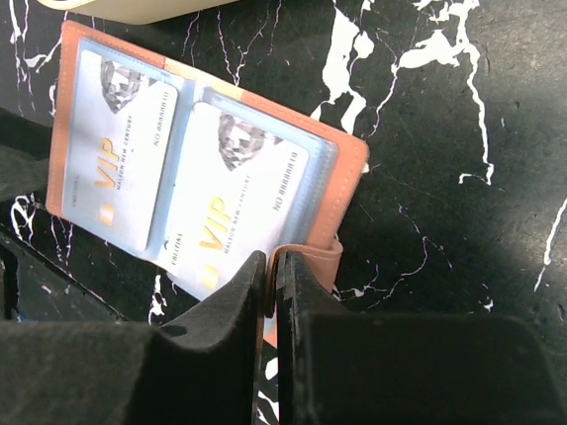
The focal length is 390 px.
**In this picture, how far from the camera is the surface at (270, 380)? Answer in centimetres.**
19.4 cm

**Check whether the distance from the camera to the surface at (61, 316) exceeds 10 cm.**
yes

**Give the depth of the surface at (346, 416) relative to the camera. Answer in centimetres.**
3.1 cm

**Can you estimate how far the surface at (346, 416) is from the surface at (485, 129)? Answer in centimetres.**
11.9 cm

